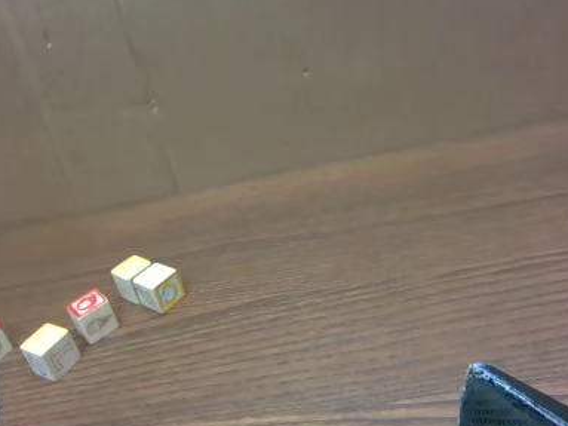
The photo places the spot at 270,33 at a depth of 22.0 inches.
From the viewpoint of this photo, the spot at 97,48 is 22.0 inches away.
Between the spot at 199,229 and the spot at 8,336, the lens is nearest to the spot at 8,336.
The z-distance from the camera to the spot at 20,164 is 24.6 inches.
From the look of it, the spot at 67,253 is 22.0 inches from the camera.
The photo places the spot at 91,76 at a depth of 22.6 inches.
